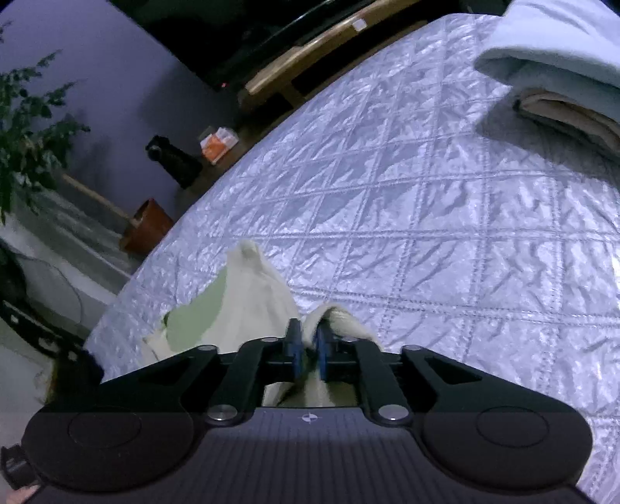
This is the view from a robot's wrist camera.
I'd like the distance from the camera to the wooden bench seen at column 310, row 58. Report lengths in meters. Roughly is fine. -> Around 0.73 meters
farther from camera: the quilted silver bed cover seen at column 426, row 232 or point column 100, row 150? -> Point column 100, row 150
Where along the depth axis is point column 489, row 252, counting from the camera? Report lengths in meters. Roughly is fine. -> Around 0.14 meters
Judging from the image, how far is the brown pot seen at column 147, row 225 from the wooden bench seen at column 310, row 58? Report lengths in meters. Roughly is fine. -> Around 0.81 meters
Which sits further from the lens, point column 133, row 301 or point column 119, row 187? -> Point column 119, row 187
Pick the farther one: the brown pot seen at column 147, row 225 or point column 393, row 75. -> The brown pot seen at column 147, row 225
